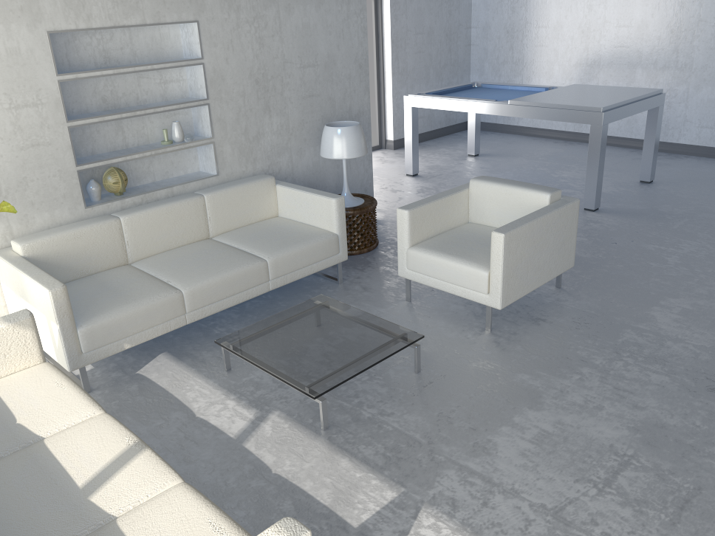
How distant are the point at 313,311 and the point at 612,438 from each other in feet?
5.28

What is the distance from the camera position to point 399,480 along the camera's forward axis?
2567 millimetres

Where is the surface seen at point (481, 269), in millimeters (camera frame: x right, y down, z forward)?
(670, 6, 3554)

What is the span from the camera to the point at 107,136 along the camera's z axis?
4058 millimetres

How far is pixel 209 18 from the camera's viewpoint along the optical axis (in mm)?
4122

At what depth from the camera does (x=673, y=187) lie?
19.8 feet

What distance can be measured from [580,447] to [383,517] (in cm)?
90

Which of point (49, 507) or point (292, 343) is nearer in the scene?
point (49, 507)

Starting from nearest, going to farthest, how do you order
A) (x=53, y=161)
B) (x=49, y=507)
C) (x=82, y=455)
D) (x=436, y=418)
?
(x=49, y=507), (x=82, y=455), (x=436, y=418), (x=53, y=161)

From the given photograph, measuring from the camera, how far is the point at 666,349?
3395mm

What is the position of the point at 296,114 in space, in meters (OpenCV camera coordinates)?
(-0.45, -1.13, 4.79)

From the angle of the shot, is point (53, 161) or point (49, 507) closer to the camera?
point (49, 507)

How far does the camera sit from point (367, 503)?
246 centimetres

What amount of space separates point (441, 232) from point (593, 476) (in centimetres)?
191

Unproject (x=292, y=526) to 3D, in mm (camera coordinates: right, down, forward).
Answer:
(-156, 624, 1573)

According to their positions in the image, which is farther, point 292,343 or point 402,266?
point 402,266

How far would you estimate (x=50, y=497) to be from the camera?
2.01 meters

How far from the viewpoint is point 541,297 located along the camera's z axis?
404 centimetres

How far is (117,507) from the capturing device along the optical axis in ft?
6.47

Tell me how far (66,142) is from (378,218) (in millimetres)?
2656

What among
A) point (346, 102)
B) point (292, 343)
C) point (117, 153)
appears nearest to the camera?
point (292, 343)

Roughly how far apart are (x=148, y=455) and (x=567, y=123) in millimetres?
7074

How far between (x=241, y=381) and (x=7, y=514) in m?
1.43
